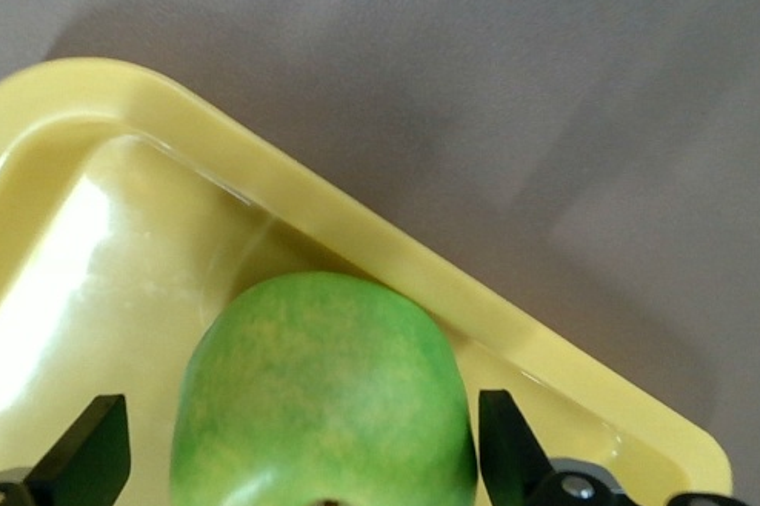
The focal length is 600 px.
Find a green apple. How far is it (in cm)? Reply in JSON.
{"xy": [311, 417], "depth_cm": 12.6}
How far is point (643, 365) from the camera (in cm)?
21.5
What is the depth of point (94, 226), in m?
0.170
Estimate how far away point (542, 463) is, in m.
0.114
